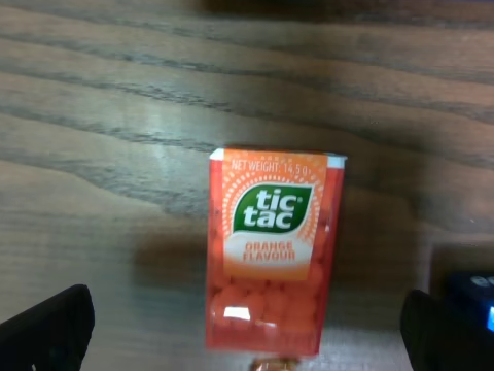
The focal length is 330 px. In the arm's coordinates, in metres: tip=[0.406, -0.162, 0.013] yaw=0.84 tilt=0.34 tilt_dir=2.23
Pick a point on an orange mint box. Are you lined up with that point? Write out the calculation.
Orange mint box: pixel (276, 247)
Spot straight below the gripper: (240, 294)
Gap right in the image ≈ 0.011 m
Gap up in the image ≈ 0.016 m
Image right, in the arm's axes = (cos(yaw), sin(yaw)) = (cos(0.84), sin(0.84)) = (0.667, 0.745)
Image up, in the arm's axes = (-sin(yaw), cos(yaw)) = (-0.745, 0.667)
Move = gap right × image right + gap up × image up = 0.011 × (0.667, 0.745) + 0.016 × (-0.745, 0.667) = (-0.005, 0.019) m
Goal = tip + move = (0.406, -0.162) + (-0.005, 0.019) = (0.401, -0.143) m
Length of the move = √((-0.005)² + 0.019²) = 0.01965 m
Lined up (within 0.02 m)? 0.01965 < 0.02, so yes
